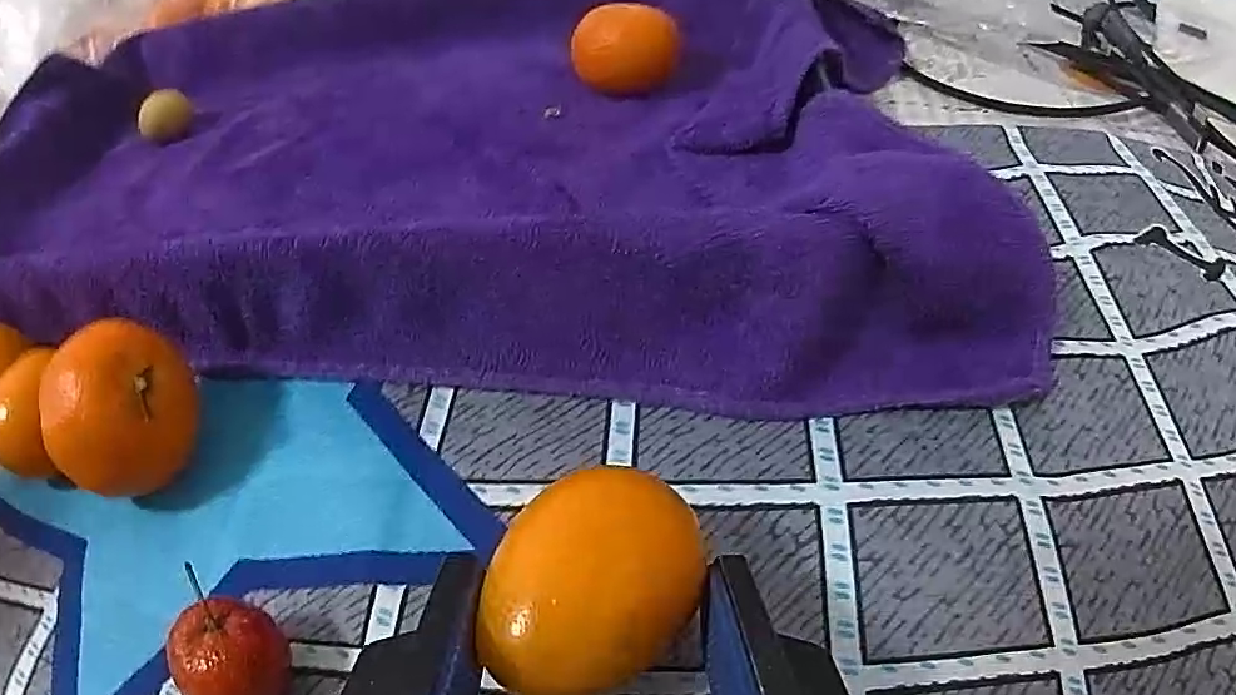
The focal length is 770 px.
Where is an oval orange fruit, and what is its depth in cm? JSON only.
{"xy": [591, 580], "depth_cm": 10.1}
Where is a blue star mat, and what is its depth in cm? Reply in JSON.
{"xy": [278, 492], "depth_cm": 16.2}
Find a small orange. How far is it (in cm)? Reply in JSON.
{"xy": [625, 46], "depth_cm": 24.9}
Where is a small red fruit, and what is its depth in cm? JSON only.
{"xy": [228, 654], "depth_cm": 11.7}
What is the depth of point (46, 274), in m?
0.176
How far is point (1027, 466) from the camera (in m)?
0.144
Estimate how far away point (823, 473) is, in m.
0.150
